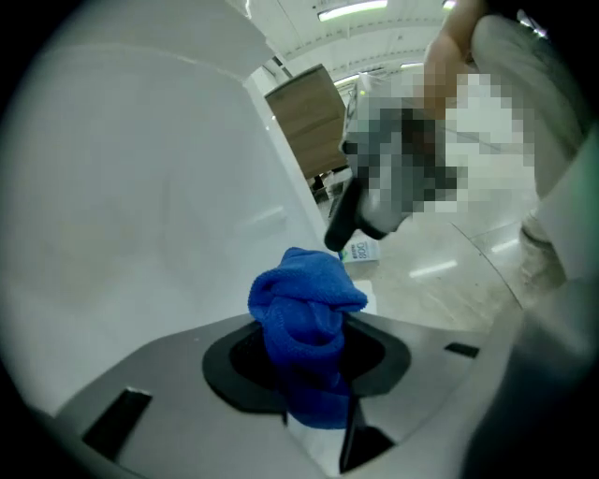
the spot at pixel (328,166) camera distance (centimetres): 73.0
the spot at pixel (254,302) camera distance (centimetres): 8.4
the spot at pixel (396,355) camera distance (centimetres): 4.2
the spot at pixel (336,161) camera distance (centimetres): 70.1
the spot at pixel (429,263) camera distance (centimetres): 23.8
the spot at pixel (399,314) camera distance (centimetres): 19.5
